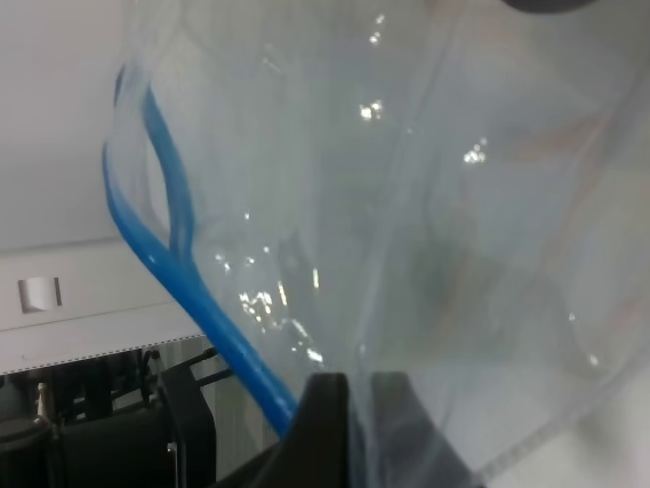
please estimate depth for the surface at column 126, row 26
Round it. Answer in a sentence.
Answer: The camera is 33 in from the surface at column 126, row 26.
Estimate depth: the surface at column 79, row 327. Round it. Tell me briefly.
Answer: Somewhere near 63 in.
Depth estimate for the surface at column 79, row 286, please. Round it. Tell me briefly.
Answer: 62 in or so.
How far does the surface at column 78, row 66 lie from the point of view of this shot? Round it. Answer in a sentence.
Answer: I'd say 33 in.
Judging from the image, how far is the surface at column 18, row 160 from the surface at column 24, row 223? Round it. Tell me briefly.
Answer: ~4 in
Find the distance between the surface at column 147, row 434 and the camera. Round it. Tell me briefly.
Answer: Somewhere near 23 in.
